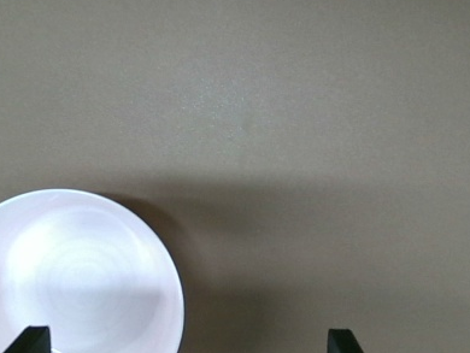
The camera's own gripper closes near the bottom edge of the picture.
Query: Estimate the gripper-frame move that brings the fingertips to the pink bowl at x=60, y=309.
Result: Measured from the fingertips in the gripper's own frame, the pink bowl at x=60, y=309 lies 8.2 cm to the left, 3.3 cm down and 10.2 cm forward.
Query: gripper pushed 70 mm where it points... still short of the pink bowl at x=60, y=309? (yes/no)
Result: Yes
